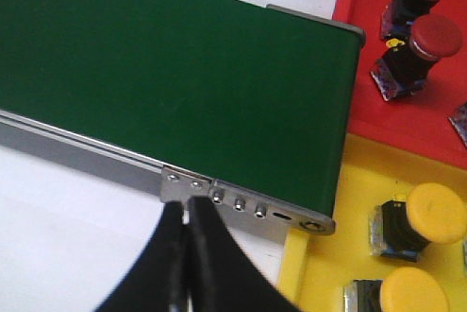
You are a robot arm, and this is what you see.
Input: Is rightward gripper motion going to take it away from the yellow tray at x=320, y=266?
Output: no
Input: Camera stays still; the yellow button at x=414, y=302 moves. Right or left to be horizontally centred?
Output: left
